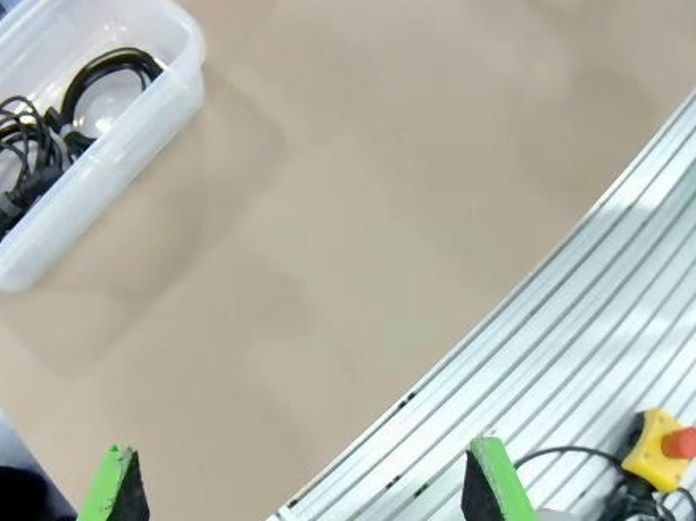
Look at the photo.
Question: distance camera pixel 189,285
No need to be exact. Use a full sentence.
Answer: From the lens, pixel 189,285 is about 539 mm away.

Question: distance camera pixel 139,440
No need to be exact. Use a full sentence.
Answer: From the lens, pixel 139,440 is about 506 mm away.

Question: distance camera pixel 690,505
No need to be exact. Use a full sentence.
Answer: From the lens, pixel 690,505 is about 624 mm away.

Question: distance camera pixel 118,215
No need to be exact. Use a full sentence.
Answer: From the lens, pixel 118,215 is about 554 mm away.

